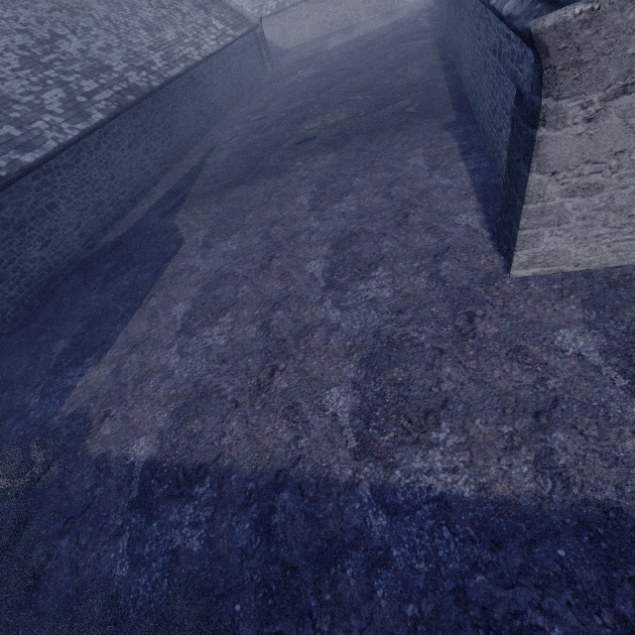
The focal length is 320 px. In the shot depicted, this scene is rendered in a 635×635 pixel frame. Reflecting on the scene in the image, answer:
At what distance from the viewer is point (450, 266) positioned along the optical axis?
19.2ft

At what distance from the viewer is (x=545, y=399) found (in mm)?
3922

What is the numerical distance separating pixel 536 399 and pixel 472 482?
134 centimetres

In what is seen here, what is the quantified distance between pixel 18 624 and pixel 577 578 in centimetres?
636

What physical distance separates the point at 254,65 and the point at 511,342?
28478 mm

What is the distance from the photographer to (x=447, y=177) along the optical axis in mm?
7871

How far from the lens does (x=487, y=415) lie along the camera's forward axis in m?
3.99

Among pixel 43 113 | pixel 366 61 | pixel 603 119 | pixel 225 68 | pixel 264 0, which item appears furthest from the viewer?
pixel 264 0

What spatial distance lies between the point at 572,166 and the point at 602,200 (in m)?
0.74

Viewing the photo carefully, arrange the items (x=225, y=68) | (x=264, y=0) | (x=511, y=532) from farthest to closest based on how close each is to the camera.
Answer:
(x=264, y=0) > (x=225, y=68) > (x=511, y=532)

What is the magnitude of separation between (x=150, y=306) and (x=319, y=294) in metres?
4.49

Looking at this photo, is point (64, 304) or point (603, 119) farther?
point (64, 304)

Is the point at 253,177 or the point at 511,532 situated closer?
the point at 511,532

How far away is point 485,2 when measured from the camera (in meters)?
6.60

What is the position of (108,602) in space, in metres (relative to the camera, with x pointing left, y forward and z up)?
(2.34, 3.55, -3.19)

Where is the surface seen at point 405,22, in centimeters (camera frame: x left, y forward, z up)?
(-639, 2311, 2148)

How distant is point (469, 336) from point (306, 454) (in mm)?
2954

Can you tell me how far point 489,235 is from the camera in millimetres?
6090

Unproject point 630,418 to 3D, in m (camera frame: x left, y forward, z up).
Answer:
(-3.49, 3.54, -1.12)

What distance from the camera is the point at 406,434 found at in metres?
4.12

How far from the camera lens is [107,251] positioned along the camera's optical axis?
11008mm

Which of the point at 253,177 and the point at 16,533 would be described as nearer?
the point at 16,533

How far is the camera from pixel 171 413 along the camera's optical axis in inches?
216
